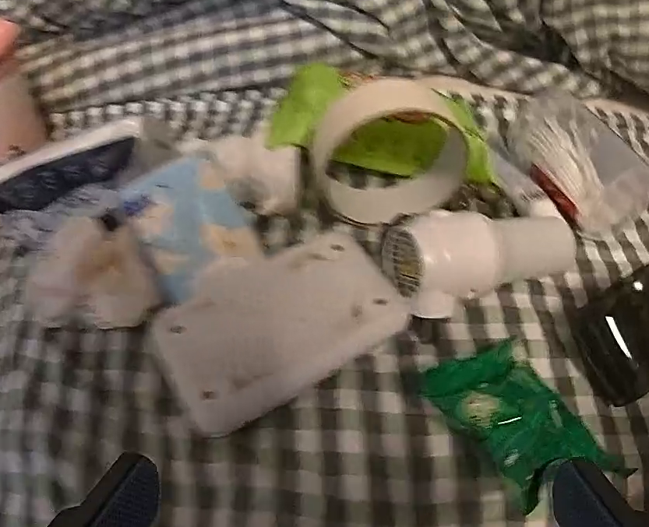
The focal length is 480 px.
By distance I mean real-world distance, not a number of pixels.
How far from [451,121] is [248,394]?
0.521ft

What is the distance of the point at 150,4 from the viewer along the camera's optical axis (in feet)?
1.043

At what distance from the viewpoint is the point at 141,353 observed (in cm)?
21.3

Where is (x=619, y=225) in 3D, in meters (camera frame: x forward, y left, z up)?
(0.269, -0.189, 0.030)

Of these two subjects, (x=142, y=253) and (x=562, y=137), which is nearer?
(x=142, y=253)

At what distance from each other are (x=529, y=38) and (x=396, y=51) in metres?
0.121

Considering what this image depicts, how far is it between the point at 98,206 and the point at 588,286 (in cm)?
28.7

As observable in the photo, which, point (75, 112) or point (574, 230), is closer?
point (574, 230)

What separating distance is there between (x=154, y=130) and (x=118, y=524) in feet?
0.748

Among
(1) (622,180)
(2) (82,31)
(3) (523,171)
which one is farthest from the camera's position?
(2) (82,31)

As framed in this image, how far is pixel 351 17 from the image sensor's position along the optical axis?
34.6 cm

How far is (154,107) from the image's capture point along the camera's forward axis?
1.181ft

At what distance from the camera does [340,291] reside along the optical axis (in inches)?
8.47

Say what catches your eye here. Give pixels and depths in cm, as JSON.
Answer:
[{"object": "white plate", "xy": [280, 329], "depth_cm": 20.4}]

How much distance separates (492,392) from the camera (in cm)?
17.7

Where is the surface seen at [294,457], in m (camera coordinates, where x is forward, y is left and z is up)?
(0.185, 0.013, -0.079)

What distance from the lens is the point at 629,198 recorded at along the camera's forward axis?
0.254 meters

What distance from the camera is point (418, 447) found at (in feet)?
0.611
